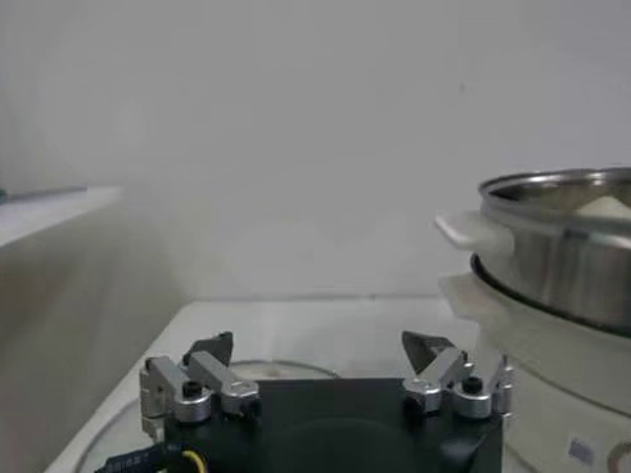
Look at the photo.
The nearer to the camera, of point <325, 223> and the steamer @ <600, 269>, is the steamer @ <600, 269>.
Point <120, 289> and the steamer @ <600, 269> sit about 69.1 centimeters from each other.
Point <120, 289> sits 71.9 centimeters from the camera.
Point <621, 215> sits 41.2 centimeters from the camera.
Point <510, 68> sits 61.7 centimeters from the camera.
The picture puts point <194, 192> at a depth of 67.6 centimeters.
